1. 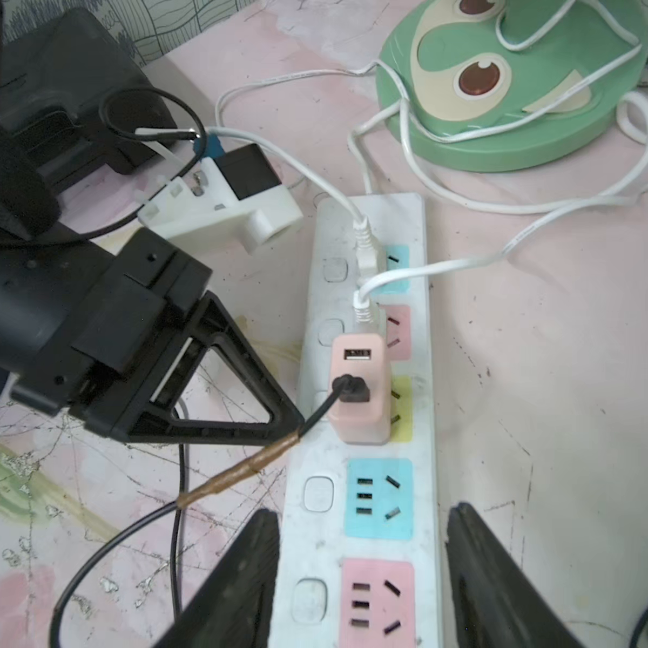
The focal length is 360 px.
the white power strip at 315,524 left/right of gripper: Left.
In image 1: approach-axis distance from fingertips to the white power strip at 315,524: 5.7 cm.
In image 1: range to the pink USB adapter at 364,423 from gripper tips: 6.4 cm.
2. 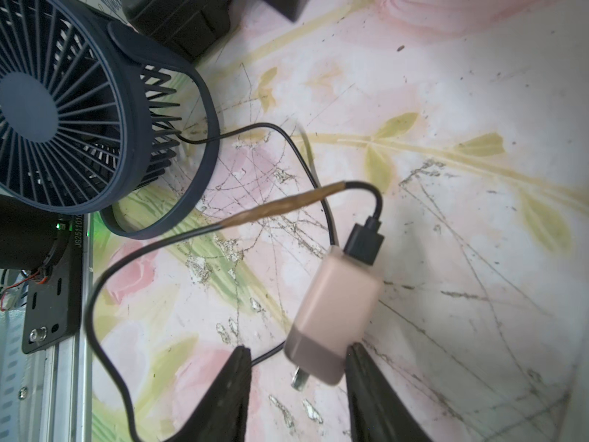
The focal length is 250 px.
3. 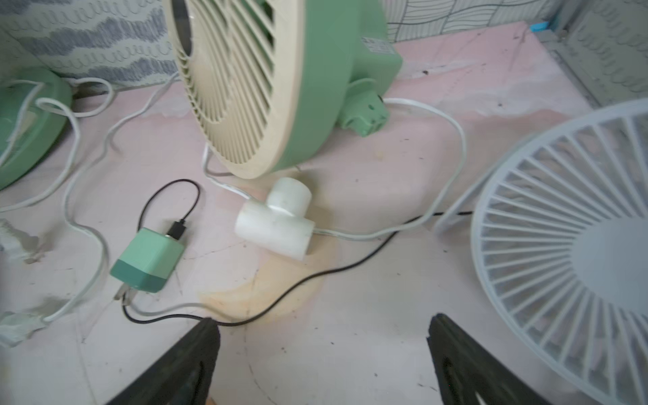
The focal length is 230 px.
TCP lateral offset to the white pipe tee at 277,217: 3.7 cm left.
